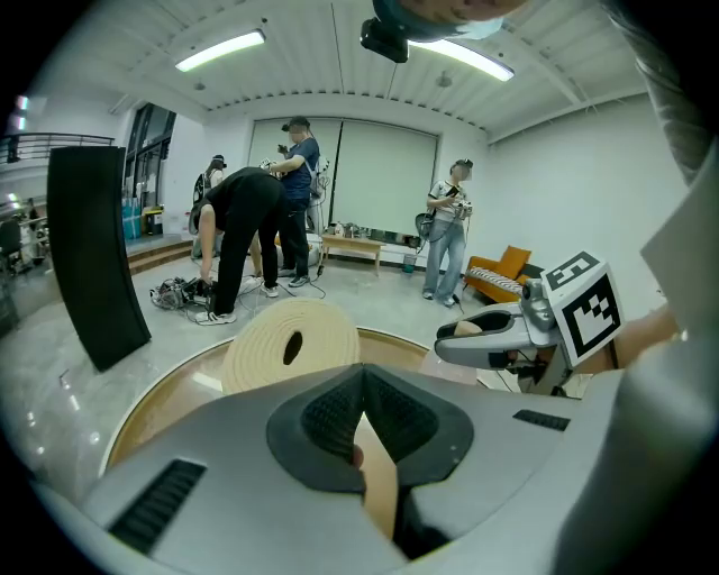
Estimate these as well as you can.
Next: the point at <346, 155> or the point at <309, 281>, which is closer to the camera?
point at <309, 281>
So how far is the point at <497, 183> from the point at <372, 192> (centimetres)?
245
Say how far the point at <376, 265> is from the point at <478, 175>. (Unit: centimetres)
263
